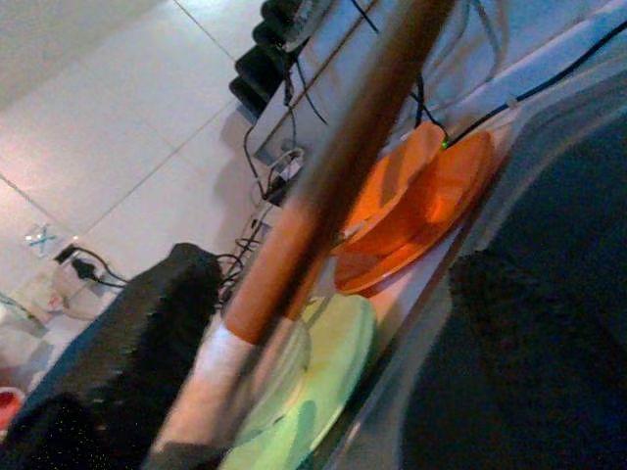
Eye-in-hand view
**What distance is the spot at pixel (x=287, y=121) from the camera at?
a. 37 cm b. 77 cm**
b.

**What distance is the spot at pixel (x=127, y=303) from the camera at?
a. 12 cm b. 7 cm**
b.

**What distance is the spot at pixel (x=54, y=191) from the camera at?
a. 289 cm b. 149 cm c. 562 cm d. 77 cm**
d.

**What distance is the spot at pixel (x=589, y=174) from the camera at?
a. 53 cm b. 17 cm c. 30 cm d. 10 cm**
c.

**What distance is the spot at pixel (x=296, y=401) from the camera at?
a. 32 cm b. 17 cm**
a.

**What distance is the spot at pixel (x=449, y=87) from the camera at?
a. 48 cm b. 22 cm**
a.

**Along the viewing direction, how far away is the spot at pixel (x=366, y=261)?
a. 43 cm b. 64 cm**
a.

